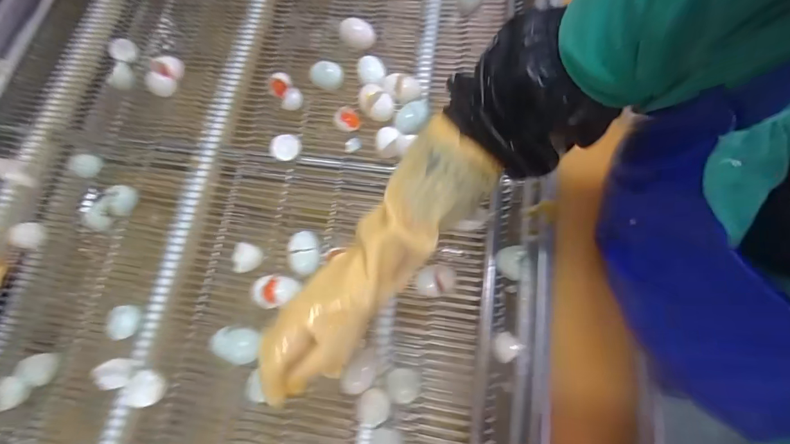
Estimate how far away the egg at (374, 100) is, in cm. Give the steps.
Edge pixels: (376, 84), (376, 121)
True size: about 5.9 cm
Size in the image = 121 - 84 = 37 px
Focal length: about 360 px
Distance = focal length * true size / size in the image = 360 * 5.9 / 37 = 57.4 cm
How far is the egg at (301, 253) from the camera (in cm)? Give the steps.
Edge pixels: (303, 230), (303, 276)
True size: about 6.5 cm
Size in the image = 276 - 230 = 46 px
Distance = focal length * true size / size in the image = 360 * 6.5 / 46 = 50.9 cm
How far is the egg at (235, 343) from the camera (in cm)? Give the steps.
Edge pixels: (209, 345), (259, 345)
True size: about 6.7 cm
Size in the image = 259 - 209 = 50 px
Distance = focal length * true size / size in the image = 360 * 6.7 / 50 = 48.2 cm
